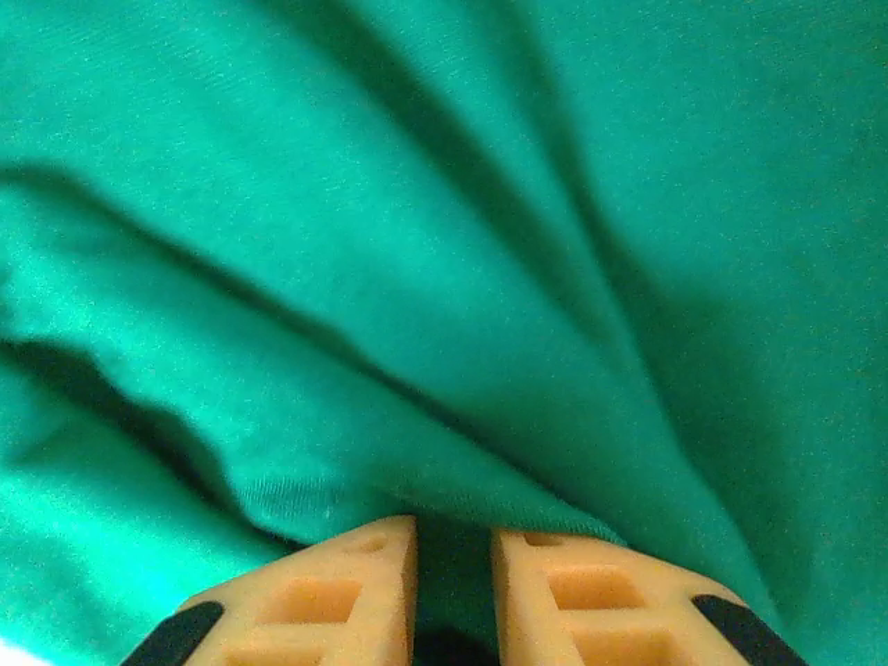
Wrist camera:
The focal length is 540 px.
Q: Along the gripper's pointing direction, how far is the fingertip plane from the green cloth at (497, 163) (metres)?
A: About 0.017 m, forward only.
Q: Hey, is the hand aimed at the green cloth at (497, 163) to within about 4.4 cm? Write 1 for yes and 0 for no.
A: 0
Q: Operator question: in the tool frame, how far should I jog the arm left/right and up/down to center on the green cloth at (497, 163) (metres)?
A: Move the gripper 0.007 m to the right and 0.060 m up.
